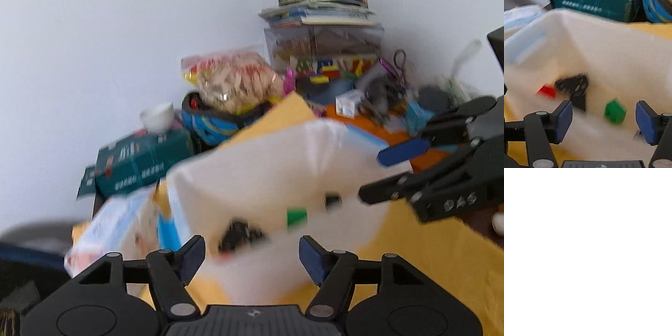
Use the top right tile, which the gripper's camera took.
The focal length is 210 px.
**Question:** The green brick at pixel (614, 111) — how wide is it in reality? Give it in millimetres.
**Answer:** My estimate is 39 millimetres.

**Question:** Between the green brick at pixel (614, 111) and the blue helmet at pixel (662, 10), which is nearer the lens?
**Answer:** The green brick, I think.

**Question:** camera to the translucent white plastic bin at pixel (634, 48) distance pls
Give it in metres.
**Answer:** 0.305 metres or so.

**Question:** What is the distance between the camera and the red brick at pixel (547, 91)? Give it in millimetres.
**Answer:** I'd estimate 344 millimetres.

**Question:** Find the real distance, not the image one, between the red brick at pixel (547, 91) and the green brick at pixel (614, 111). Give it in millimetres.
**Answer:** Roughly 120 millimetres in a straight line.

